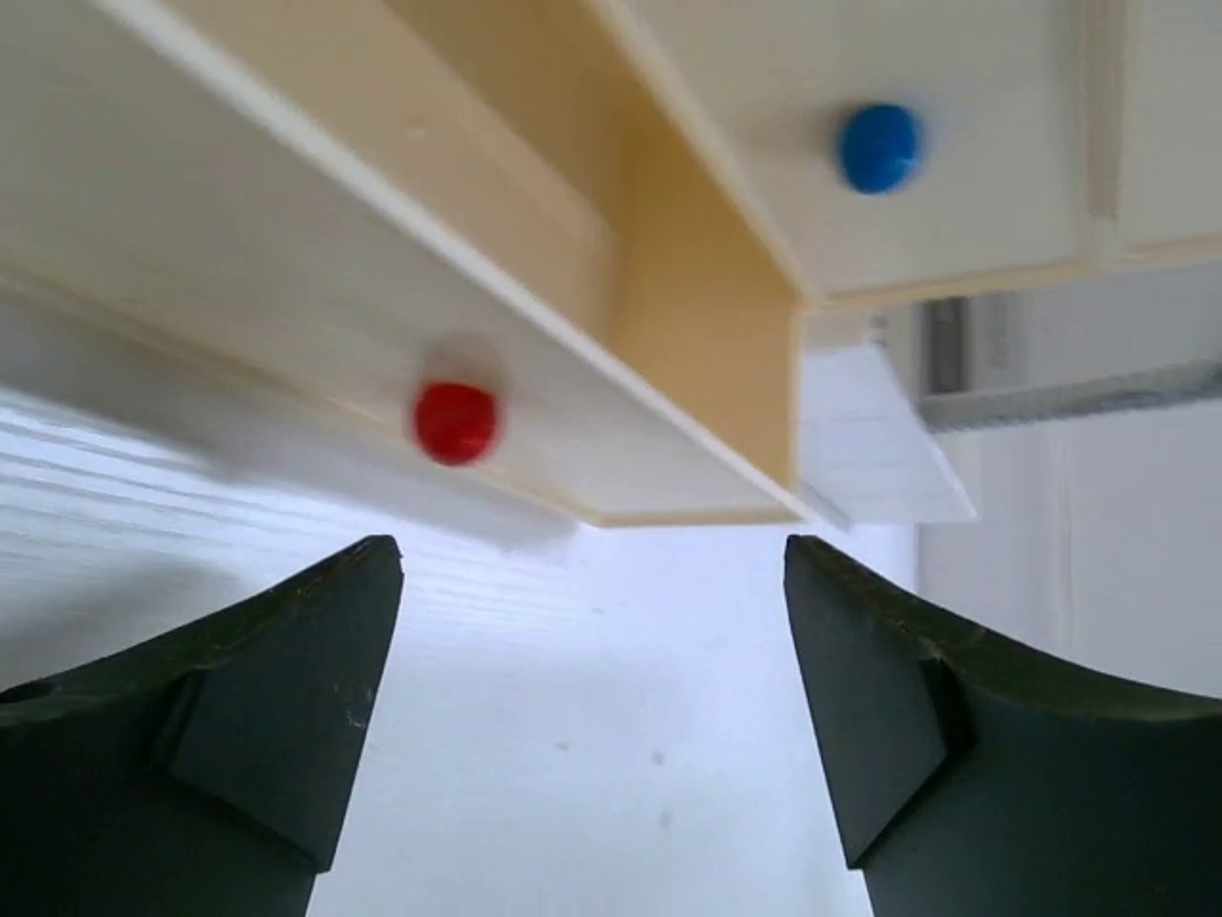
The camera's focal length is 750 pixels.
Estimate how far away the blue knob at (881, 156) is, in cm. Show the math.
Real size ≈ 1.8 cm
Edge pixels: (881, 104), (881, 193)
Size in pixels = 193 - 104 = 89 px
Distance = focal length · real size / size in pixels = 750 · 1.8 / 89 = 15.2 cm
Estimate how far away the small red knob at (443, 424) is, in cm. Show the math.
Real size ≈ 1.7 cm
Edge pixels: (413, 424), (499, 424)
Size in pixels = 499 - 413 = 86 px
Distance = focal length · real size / size in pixels = 750 · 1.7 / 86 = 14.8 cm
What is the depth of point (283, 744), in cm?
9.8
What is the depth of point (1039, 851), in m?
0.062
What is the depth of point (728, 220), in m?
0.259
